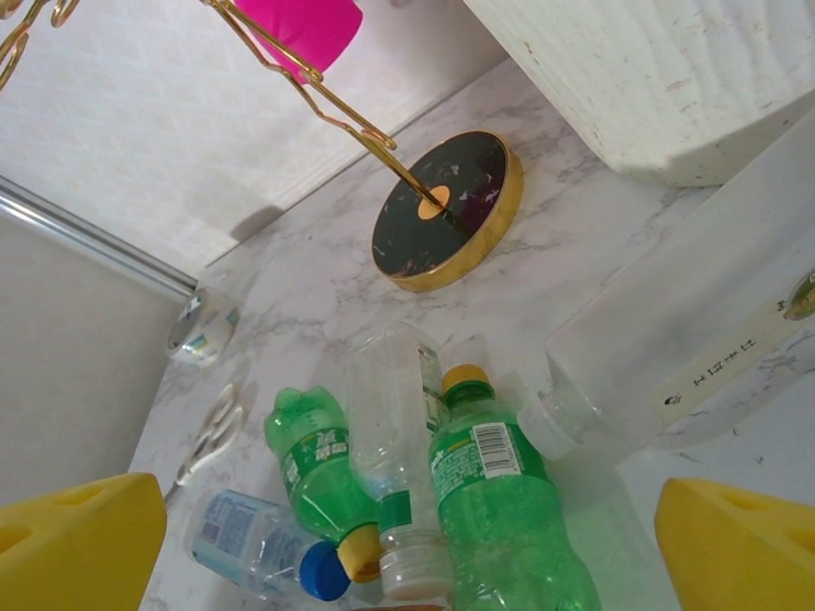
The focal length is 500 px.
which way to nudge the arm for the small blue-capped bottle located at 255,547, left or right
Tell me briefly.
Left, judging by the image.

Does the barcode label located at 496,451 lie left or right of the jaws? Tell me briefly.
Easy: right.

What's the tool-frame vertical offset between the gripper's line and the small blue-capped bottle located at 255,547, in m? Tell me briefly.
Nudge it 0.212m down.

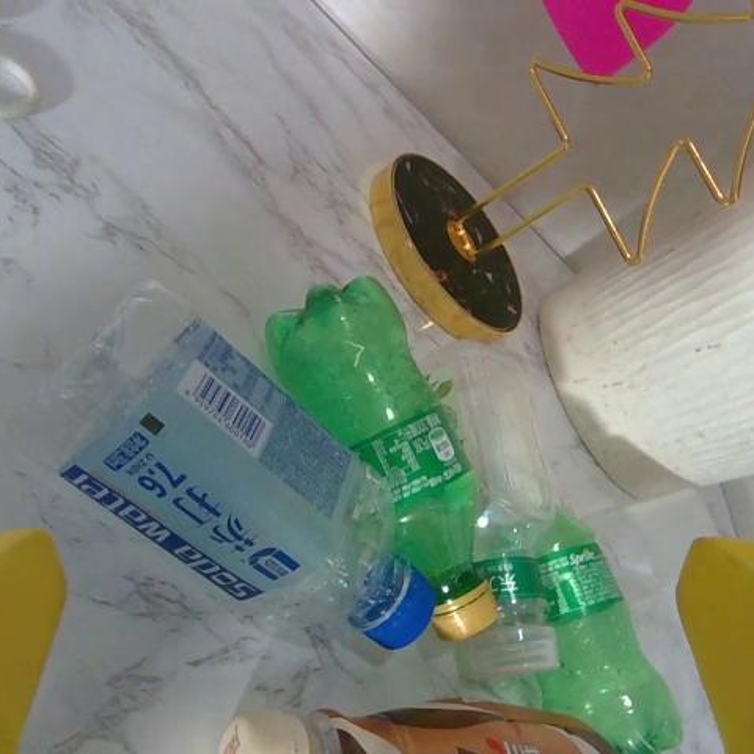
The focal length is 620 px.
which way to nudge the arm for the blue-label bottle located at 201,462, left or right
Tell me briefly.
Left, judging by the image.

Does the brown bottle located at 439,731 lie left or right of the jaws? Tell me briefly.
Easy: right.

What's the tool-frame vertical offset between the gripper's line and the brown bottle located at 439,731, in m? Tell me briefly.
Nudge it 0.141m down.

